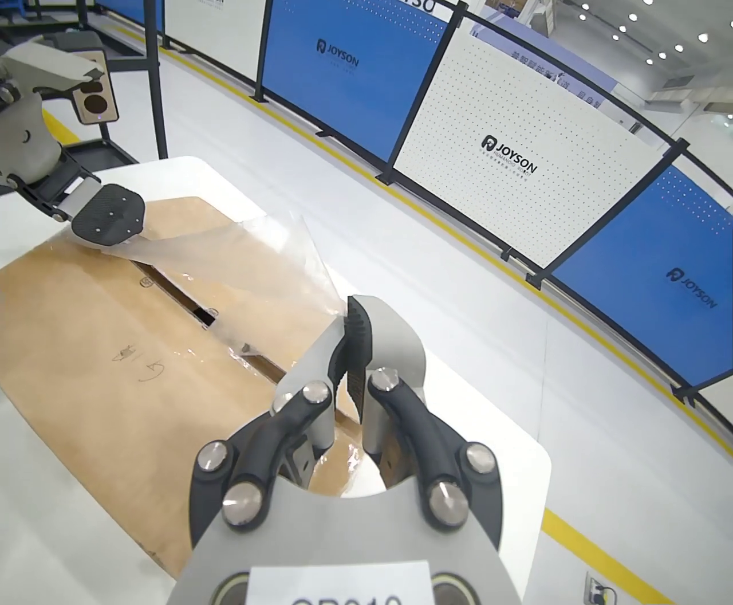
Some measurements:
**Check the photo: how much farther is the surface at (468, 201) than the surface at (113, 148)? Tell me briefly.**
About 1.4 metres further away.

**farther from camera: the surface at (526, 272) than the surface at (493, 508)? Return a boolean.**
true

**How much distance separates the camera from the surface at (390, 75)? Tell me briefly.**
1.9 metres or so.

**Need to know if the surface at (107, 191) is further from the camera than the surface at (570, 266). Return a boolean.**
false

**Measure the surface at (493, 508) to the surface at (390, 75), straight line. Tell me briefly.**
Best guess: 2.5 metres.

